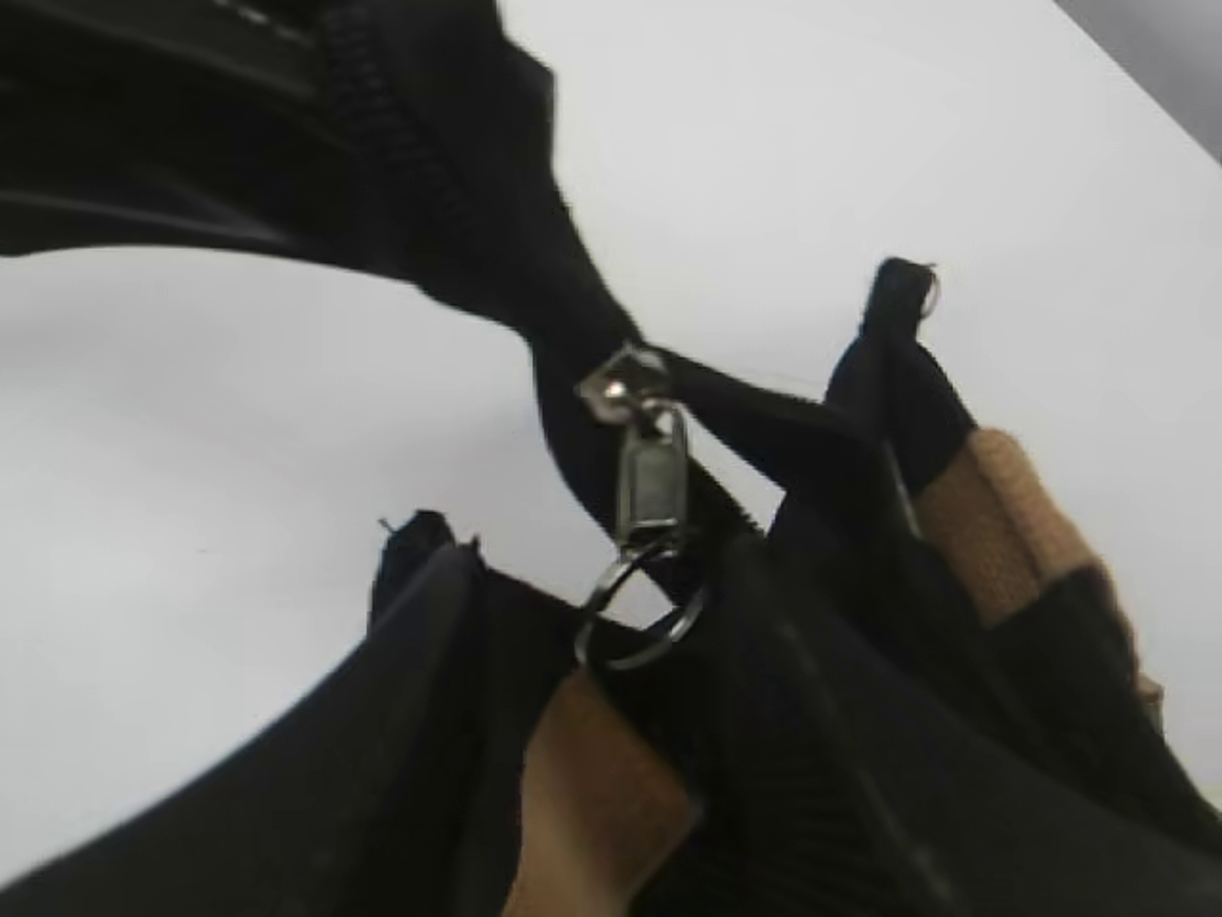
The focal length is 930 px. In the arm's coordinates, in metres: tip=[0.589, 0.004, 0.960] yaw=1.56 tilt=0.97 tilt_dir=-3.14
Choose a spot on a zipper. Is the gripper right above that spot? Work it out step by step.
Zipper: pixel (411, 134)
Going straight down, the gripper lands at: (606, 636)
Gap right in the image ≈ -0.017 m
Gap up in the image ≈ 0.033 m
Image right, in the arm's axes = (cos(yaw), sin(yaw)) = (cos(1.56), sin(1.56)) = (0.011, 1.000)
Image up, in the arm's axes = (-sin(yaw), cos(yaw)) = (-1.000, 0.011)
Move = gap right × image right + gap up × image up = -0.017 × (0.011, 1.000) + 0.033 × (-1.000, 0.011) = (-0.033, -0.017) m
Goal = tip + move = (0.589, 0.004) + (-0.033, -0.017) = (0.556, -0.013) m
Distance to move = √((-0.033)² + (-0.017)²) = 0.037 m
Lined up (within 0.02 m)? 0.037 ≥ 0.02, so no
